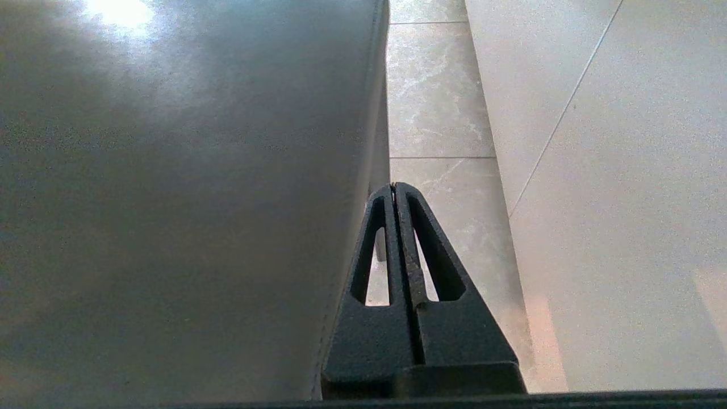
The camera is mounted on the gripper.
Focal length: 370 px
1. What's the front-to-back distance from point (591, 54) to point (413, 36), relative to the camera? [centimetres] Digits only.
82.9
2. which one closer to camera, point (648, 333) or point (506, 247)?
point (648, 333)
3. At what distance from the camera does point (398, 152) appear? [centimetres] Digits only.
92.8
4. Is point (516, 132) located more distant from the camera compared to point (557, 34)?
yes
